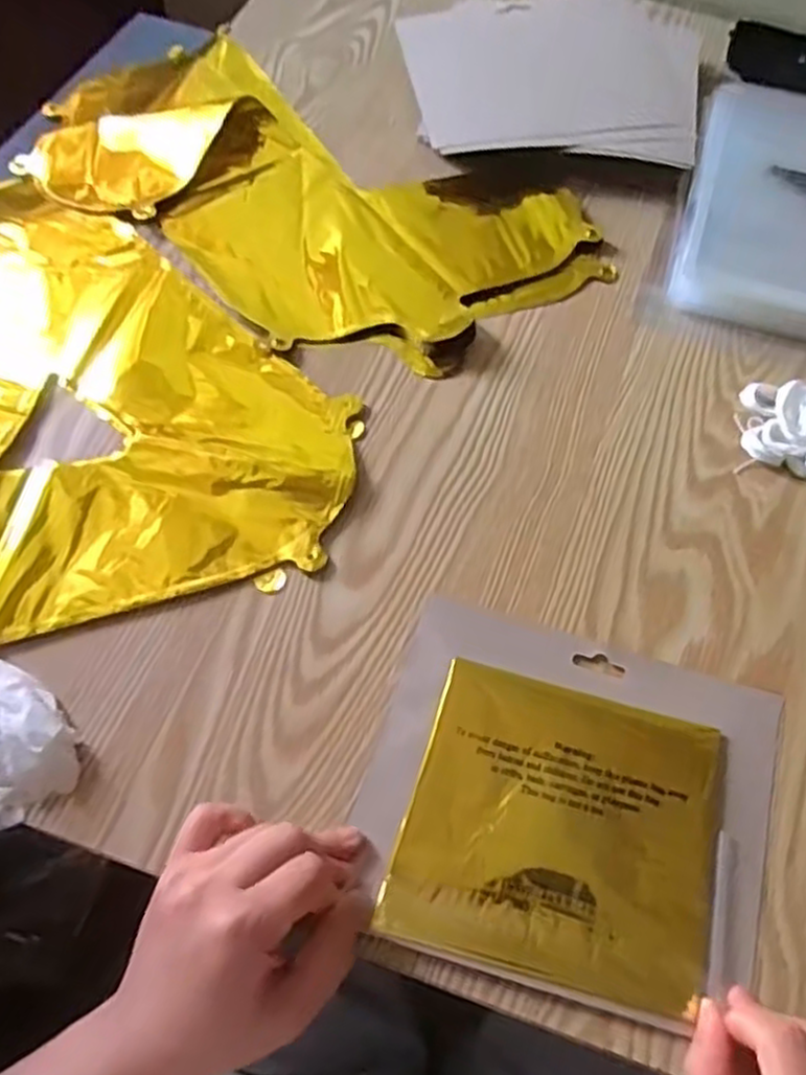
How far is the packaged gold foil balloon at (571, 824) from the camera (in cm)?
37.0
